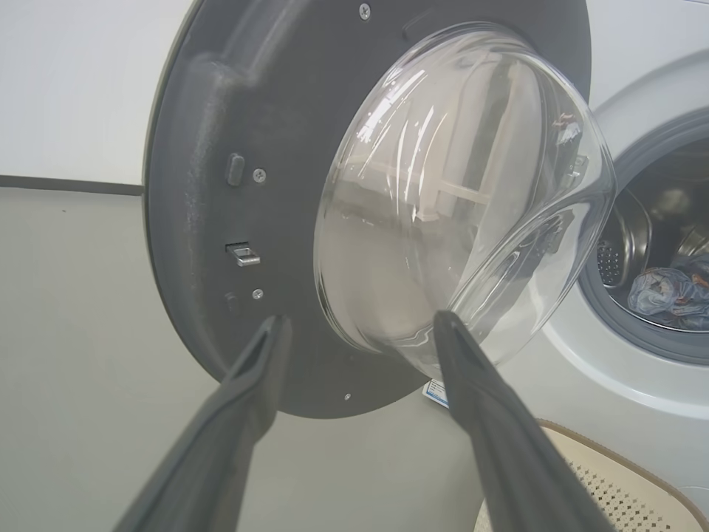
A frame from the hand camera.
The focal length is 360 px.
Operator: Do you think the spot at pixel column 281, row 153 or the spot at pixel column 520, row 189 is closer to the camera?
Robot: the spot at pixel column 281, row 153
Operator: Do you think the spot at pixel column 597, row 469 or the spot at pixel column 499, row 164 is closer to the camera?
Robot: the spot at pixel column 499, row 164
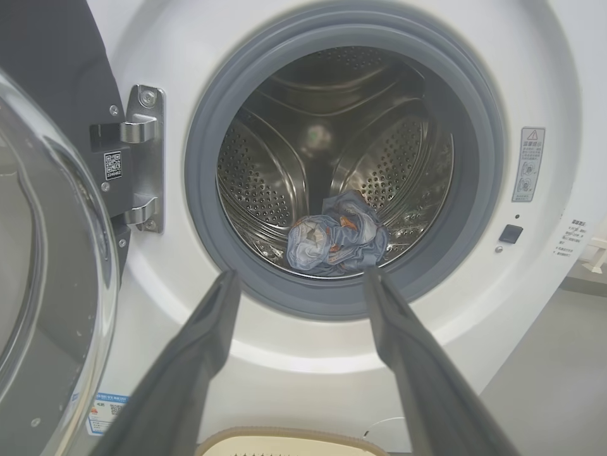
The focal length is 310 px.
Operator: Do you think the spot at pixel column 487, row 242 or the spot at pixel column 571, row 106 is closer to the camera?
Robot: the spot at pixel column 571, row 106
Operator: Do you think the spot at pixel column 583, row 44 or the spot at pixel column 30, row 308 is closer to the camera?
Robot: the spot at pixel column 30, row 308
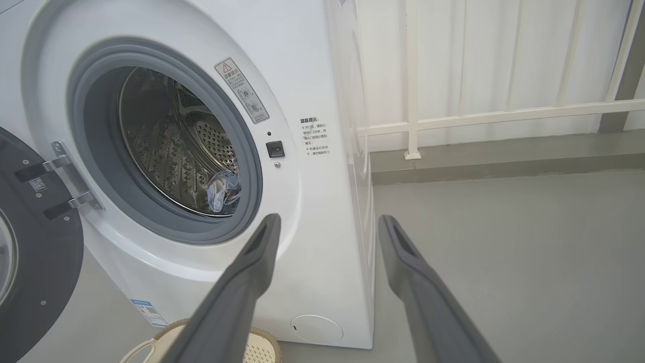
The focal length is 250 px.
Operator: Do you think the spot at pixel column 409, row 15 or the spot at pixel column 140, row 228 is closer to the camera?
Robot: the spot at pixel column 140, row 228
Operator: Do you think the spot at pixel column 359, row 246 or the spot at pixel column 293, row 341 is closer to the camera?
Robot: the spot at pixel column 359, row 246
